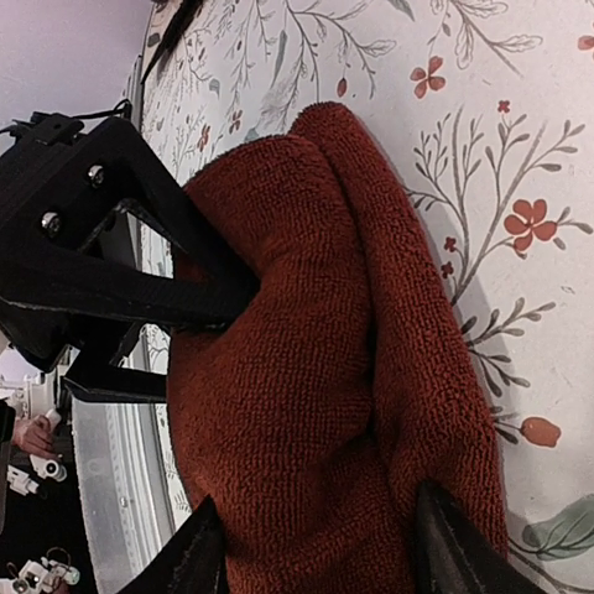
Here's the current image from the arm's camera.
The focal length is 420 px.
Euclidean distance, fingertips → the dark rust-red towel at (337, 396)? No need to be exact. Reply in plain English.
The distance from the fingertips to the dark rust-red towel is 0.03 meters.

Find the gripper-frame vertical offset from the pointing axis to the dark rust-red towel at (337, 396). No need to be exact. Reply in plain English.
The up/down move of the end effector in its own frame that lines it up with the dark rust-red towel at (337, 396) is 0.02 meters up.

